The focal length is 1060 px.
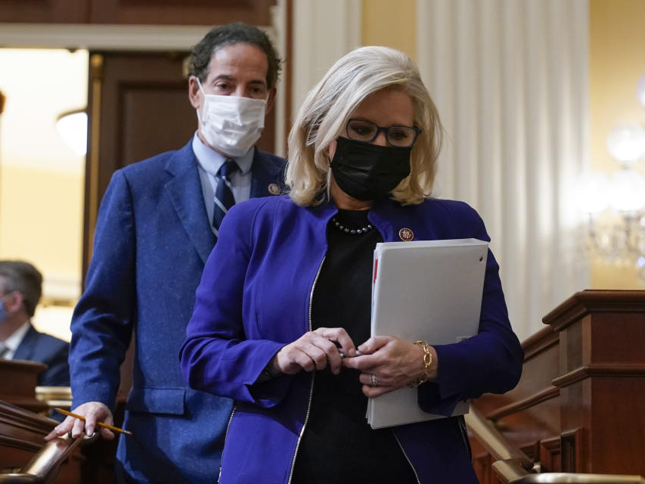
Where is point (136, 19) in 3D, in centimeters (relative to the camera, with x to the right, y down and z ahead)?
(-97, -116, 552)

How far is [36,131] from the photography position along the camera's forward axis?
996 centimetres

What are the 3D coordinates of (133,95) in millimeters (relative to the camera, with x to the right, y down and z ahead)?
(-986, -763, 5521)

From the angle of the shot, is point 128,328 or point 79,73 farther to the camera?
point 79,73

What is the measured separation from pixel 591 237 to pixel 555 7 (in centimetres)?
121

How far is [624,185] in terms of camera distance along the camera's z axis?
5.50 m

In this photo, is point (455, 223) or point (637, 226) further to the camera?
point (637, 226)

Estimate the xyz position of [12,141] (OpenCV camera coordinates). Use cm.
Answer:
(-292, -94, 996)

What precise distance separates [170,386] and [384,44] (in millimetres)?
3286

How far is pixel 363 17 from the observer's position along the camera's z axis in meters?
5.51

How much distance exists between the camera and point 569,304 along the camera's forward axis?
91.9 inches

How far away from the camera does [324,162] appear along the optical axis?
2.13 m

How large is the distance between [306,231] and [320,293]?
15 centimetres

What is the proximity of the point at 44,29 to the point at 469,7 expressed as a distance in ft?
7.21

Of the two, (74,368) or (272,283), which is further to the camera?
(74,368)

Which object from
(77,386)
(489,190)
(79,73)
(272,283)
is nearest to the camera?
(272,283)

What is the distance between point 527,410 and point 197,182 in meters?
1.17

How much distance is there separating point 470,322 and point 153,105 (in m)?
3.81

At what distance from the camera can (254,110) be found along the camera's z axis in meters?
2.79

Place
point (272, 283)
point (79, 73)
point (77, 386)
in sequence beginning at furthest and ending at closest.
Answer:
1. point (79, 73)
2. point (77, 386)
3. point (272, 283)

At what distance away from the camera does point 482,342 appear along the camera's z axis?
192 cm

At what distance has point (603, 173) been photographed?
5.47 metres

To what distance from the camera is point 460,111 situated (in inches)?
213
